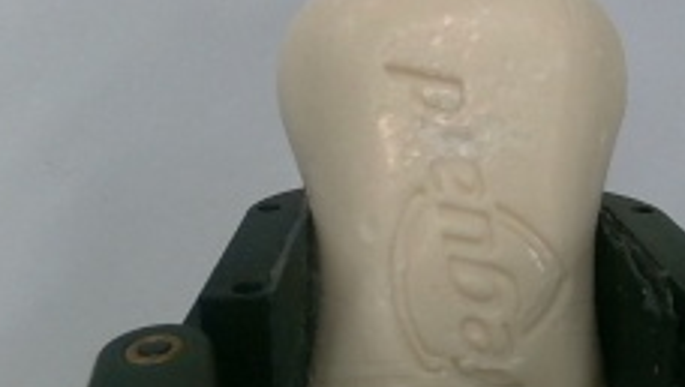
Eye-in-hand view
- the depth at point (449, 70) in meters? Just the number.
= 0.088
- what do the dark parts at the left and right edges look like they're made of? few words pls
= Black plastic, possibly 3D printed
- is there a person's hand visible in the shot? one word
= No
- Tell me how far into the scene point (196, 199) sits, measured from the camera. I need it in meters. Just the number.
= 0.183
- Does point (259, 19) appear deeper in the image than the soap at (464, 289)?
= Yes
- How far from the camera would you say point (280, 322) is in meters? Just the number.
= 0.083
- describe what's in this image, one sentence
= A cream-colored bar that looks like soap, with raised or stamped lettering and a curved outline on its face, sits between dark gripper parts against a plain pale grey background.
